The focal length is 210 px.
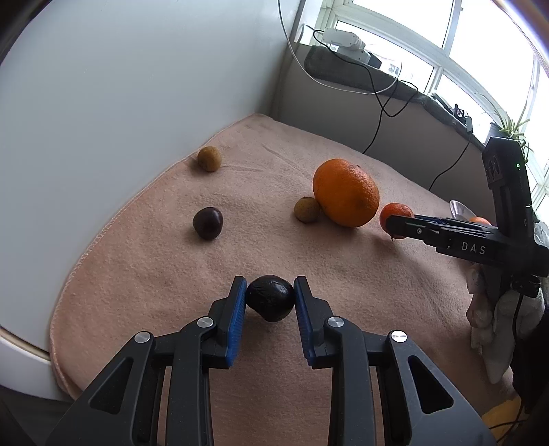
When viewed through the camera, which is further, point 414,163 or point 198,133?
point 414,163

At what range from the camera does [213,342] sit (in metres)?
0.070

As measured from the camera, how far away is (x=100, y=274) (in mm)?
112

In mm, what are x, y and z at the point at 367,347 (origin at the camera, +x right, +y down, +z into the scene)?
(37, 45, 65)

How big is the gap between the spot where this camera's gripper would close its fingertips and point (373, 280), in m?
0.100

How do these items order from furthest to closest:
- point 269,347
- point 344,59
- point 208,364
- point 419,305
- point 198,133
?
point 344,59 > point 198,133 > point 419,305 > point 269,347 > point 208,364

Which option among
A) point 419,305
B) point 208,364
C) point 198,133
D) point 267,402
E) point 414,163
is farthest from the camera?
point 414,163

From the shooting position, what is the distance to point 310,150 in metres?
0.320

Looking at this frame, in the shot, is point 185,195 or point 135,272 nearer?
point 135,272

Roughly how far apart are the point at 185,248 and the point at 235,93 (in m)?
0.250

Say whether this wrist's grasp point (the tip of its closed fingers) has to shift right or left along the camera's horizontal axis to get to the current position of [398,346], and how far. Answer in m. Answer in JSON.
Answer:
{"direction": "right", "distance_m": 0.048}

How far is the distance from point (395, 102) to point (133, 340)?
1.971 feet

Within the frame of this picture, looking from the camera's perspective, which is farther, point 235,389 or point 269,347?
point 269,347

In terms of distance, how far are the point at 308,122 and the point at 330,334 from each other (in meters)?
0.539

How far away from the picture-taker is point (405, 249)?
20.8cm

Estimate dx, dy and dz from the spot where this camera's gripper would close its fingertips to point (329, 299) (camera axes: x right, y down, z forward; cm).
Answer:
(4.4, 1.8, 1.6)

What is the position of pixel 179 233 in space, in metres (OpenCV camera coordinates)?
(-0.072, 0.004, 0.157)

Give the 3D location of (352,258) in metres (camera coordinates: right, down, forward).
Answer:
(0.074, 0.027, 0.180)

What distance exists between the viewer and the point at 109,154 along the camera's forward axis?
4.33 inches

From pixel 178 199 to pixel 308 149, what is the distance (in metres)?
0.224

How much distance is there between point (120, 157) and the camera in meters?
0.122

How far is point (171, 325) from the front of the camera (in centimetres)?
10.9

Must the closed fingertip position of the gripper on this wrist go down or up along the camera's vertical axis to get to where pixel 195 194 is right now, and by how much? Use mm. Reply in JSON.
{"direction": "up", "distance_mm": 67}

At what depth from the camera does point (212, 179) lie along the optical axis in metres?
0.214

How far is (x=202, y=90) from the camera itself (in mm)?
188

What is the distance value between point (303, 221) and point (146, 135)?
163mm
